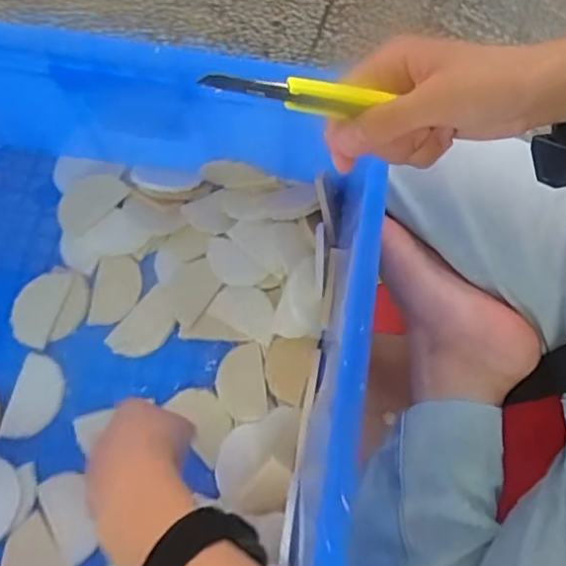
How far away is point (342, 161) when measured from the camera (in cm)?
28.1

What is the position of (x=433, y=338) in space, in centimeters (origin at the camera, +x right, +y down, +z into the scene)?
(12.7, 4.1, 50.0)

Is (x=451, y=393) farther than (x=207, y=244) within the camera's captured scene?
No

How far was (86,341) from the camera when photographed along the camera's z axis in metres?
0.590

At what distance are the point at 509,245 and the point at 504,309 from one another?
0.054 metres

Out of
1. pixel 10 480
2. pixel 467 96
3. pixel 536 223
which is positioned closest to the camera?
pixel 467 96

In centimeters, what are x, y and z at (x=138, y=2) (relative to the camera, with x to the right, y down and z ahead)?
(-28.3, -54.9, 107.6)

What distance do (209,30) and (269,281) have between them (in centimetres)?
68.6

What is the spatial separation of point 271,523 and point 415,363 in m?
0.171

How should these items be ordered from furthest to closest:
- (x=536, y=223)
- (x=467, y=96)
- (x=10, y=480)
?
1. (x=10, y=480)
2. (x=536, y=223)
3. (x=467, y=96)

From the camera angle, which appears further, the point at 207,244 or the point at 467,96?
the point at 207,244

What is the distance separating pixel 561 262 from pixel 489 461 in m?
0.165

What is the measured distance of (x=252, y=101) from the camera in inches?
16.85

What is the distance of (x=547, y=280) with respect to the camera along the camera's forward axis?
47.6 centimetres

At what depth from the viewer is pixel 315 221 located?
21.89 inches

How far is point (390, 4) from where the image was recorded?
3.525 ft

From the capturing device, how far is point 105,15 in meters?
1.079

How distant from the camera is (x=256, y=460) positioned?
0.564 meters

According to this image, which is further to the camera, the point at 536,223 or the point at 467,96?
the point at 536,223

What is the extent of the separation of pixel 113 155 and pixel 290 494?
0.347 m

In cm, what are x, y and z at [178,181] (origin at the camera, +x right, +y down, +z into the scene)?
(-10.4, -10.7, 59.4)

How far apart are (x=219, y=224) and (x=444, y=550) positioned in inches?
12.71

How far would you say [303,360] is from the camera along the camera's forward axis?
0.577 m
